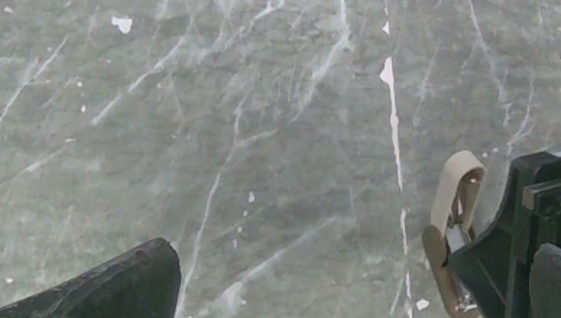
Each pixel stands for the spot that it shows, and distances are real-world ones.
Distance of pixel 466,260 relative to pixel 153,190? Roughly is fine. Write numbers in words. one hundred eighty-seven millimetres
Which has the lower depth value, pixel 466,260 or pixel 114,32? pixel 466,260
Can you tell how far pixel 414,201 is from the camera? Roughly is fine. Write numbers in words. four hundred sixteen millimetres
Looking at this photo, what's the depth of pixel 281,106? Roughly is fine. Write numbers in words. four hundred eighteen millimetres
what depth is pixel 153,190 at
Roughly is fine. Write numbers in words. three hundred eighty-three millimetres
